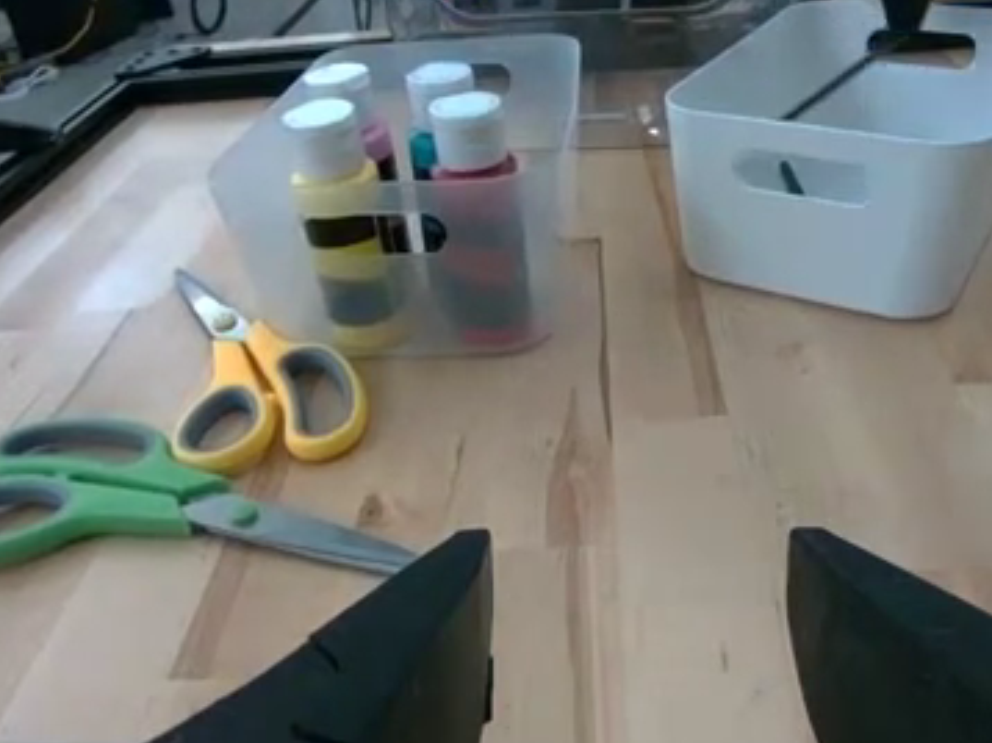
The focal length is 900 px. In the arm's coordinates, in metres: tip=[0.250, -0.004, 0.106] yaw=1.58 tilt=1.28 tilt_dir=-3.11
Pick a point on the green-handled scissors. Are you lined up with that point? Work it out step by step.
Green-handled scissors: pixel (131, 494)
Spot straight below the gripper: below the picture
Gap right in the picture ≈ -0.170 m
Gap up in the picture ≈ 0.153 m
Picture right, in the arm's axes = (cos(yaw), sin(yaw)) = (cos(1.58), sin(1.58)) = (-0.009, 1.000)
Picture up, in the arm's axes = (-sin(yaw), cos(yaw)) = (-1.000, -0.009)
Move = gap right × picture right + gap up × picture up = -0.170 × (-0.009, 1.000) + 0.153 × (-1.000, -0.009) = (-0.151, -0.171) m
Goal = tip + move = (0.250, -0.004) + (-0.151, -0.171) = (0.099, -0.175) m
Length of the move = √((-0.151)² + (-0.171)²) = 0.228 m
Lined up (within 0.02 m)? 0.228 ≥ 0.02, so no
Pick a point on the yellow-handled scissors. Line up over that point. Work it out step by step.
Yellow-handled scissors: pixel (267, 367)
Spot straight below the gripper: below the picture
Gap right in the picture ≈ -0.142 m
Gap up in the picture ≈ 0.228 m
Picture right, in the arm's axes = (cos(yaw), sin(yaw)) = (cos(1.58), sin(1.58)) = (-0.009, 1.000)
Picture up, in the arm's axes = (-sin(yaw), cos(yaw)) = (-1.000, -0.009)
Move = gap right × picture right + gap up × picture up = -0.142 × (-0.009, 1.000) + 0.228 × (-1.000, -0.009) = (-0.227, -0.144) m
Goal = tip + move = (0.250, -0.004) + (-0.227, -0.144) = (0.023, -0.148) m
Length of the move = √((-0.227)² + (-0.144)²) = 0.269 m
Lined up to begin with (within 0.02 m)? 0.269 ≥ 0.02, so no
